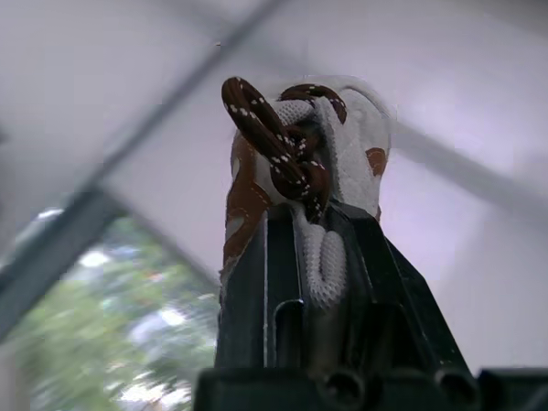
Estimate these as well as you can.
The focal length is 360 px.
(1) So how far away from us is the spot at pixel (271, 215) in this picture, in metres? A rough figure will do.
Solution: 0.08 metres.
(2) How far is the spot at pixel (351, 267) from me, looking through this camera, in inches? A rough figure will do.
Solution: 3 inches.
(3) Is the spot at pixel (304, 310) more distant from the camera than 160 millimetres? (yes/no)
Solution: No.
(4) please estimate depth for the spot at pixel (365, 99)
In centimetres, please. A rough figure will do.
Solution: 12 centimetres.
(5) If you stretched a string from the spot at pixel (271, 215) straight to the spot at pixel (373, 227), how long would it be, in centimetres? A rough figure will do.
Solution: 2 centimetres.
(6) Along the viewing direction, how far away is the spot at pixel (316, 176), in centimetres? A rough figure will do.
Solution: 9 centimetres.
